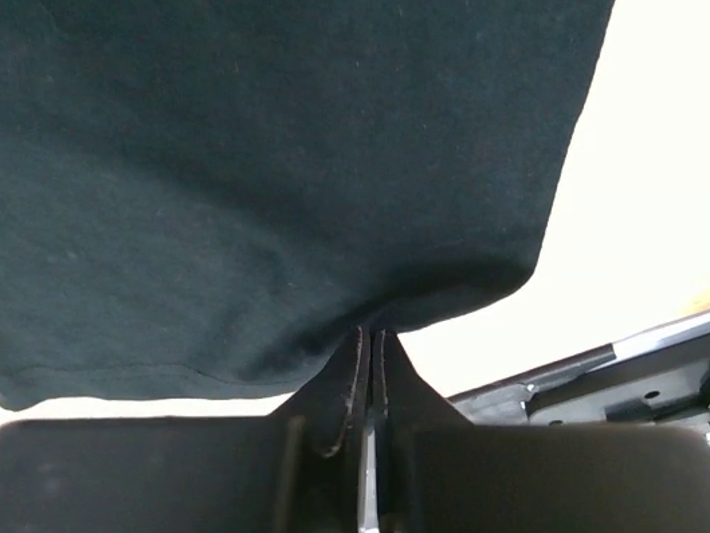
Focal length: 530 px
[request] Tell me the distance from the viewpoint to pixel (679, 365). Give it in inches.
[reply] 8 in
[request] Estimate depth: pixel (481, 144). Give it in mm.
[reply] 128 mm
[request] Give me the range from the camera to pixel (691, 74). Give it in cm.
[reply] 12 cm
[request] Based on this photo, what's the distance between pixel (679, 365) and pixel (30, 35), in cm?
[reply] 23 cm
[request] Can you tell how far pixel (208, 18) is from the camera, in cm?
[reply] 11 cm
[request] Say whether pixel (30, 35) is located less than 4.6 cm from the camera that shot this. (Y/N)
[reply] N
